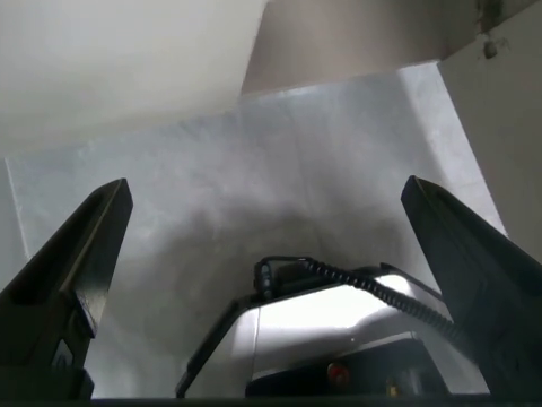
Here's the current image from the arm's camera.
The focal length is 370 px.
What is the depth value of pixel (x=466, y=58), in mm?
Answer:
630
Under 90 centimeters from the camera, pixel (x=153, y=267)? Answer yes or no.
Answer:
Yes.
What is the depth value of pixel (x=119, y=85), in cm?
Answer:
41.0
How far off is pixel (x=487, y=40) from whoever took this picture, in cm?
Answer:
58.5
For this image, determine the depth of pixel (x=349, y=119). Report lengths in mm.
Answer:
759
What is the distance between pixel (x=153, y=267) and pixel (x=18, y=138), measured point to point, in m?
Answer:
0.321
